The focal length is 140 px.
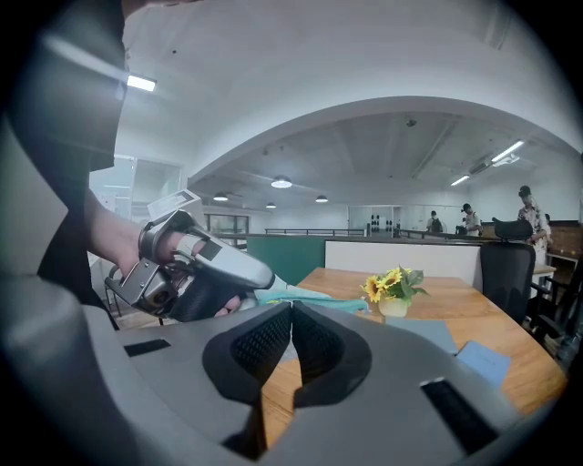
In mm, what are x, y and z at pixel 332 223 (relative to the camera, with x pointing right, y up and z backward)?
(1596, 422, -5215)

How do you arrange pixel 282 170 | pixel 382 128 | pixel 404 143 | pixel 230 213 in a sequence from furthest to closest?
pixel 230 213
pixel 282 170
pixel 404 143
pixel 382 128

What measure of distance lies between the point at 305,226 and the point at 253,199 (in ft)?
7.598

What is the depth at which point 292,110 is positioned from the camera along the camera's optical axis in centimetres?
116.1

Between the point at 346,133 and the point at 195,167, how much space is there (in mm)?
3297

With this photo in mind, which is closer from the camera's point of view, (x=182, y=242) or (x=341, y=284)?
(x=182, y=242)

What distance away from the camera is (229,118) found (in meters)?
1.710

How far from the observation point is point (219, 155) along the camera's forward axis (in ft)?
5.917

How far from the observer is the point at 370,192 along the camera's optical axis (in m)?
4.655

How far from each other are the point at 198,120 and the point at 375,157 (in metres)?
4.384

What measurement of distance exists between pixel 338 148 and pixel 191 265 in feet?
12.972

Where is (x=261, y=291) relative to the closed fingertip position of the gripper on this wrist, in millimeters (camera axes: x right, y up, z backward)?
(-22, -3, -19)

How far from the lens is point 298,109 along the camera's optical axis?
44.42 inches

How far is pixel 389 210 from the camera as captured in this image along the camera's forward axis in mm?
4854

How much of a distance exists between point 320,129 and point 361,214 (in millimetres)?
3797

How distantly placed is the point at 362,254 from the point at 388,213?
5.415 meters

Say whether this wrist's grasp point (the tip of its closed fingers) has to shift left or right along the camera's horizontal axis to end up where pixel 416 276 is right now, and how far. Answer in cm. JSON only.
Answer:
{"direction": "right", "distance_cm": 43.7}

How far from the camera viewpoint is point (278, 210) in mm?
5480

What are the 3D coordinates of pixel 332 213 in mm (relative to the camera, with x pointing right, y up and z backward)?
(1595, 812, -5190)

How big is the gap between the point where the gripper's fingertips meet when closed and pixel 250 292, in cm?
4.5

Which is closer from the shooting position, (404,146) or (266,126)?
(266,126)

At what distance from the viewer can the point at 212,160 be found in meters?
1.911

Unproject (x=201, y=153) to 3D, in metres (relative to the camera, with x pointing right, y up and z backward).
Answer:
(-1.731, 1.557, -2.138)

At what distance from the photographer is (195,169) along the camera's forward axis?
7.398 ft

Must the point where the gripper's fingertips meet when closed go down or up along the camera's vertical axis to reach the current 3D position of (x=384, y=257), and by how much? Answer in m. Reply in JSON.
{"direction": "down", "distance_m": 0.092}

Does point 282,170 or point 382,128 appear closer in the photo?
point 382,128

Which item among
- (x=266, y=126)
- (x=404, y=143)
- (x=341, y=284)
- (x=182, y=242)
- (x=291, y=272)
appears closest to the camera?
(x=182, y=242)
